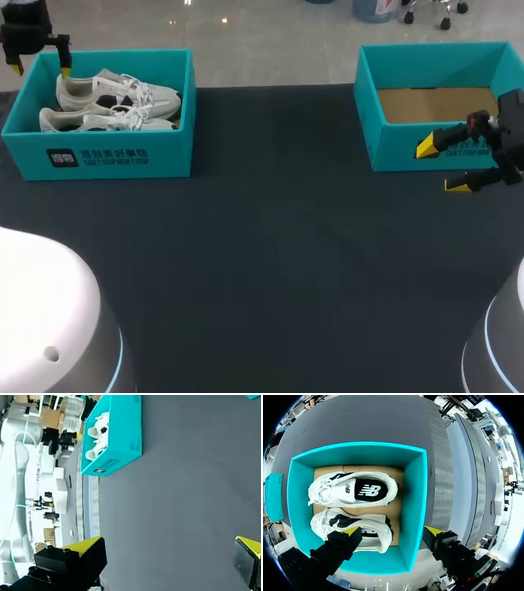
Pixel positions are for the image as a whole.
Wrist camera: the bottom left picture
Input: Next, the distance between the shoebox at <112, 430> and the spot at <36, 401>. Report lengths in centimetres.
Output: approximately 492.3 centimetres
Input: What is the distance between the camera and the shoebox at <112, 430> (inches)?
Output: approximately 23.2 inches
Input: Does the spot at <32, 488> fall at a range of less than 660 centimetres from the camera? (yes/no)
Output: yes
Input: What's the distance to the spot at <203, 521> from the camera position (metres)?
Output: approximately 0.399 metres
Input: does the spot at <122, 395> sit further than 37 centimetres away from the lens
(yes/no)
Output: yes
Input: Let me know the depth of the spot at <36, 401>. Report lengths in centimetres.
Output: approximately 407.2 centimetres
